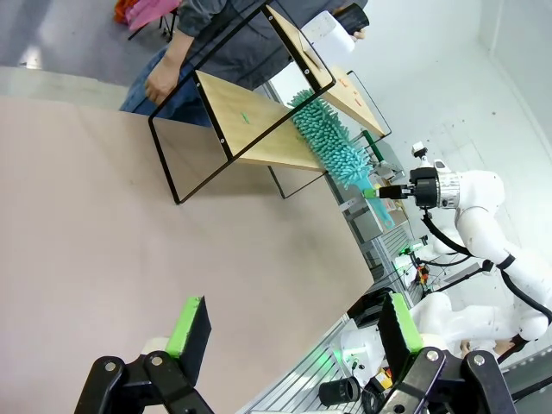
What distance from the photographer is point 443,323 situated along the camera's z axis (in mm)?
780

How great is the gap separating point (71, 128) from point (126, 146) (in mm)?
116

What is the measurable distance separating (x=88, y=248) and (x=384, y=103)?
12.409ft

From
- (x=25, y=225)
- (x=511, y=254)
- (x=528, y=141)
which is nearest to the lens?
(x=25, y=225)

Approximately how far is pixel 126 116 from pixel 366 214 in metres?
1.738

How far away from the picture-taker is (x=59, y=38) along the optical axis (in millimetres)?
1650

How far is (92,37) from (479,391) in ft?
9.230

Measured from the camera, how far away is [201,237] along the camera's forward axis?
23.01 inches

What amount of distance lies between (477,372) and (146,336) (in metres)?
0.433

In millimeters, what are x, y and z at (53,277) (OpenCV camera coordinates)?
(-292, 86, 330)

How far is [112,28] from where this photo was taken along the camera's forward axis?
215.9cm

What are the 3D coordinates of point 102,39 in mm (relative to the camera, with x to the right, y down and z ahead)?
(-1427, -1417, 2013)

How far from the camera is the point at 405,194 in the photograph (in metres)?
0.684

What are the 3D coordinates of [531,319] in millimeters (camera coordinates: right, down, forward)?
(639, 269, 556)

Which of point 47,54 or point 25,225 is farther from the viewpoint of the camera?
point 47,54

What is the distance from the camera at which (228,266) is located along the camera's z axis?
605 millimetres

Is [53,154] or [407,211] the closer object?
[53,154]

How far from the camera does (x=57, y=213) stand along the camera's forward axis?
14.66 inches

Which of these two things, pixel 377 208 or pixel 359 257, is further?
pixel 359 257

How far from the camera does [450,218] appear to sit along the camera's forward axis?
3132 mm

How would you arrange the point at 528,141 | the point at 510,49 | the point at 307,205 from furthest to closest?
the point at 528,141
the point at 510,49
the point at 307,205

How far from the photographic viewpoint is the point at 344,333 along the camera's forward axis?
3.433 feet

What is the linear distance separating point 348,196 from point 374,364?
52.34 inches
